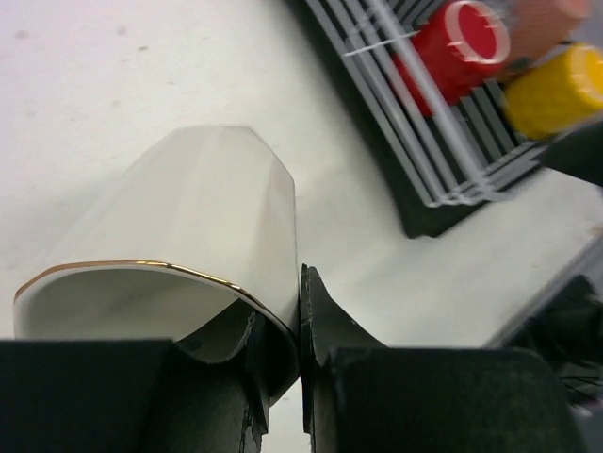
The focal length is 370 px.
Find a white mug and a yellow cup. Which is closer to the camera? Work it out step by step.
White mug: at (191, 235), depth ≈ 9.6 cm
Yellow cup: at (558, 94), depth ≈ 41.3 cm
Comparison: 9.6 < 41.3
Closer: white mug
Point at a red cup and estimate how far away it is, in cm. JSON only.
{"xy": [464, 42], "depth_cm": 35.4}
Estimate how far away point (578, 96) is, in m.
0.40
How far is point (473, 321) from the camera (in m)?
0.47
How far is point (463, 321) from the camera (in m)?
0.47
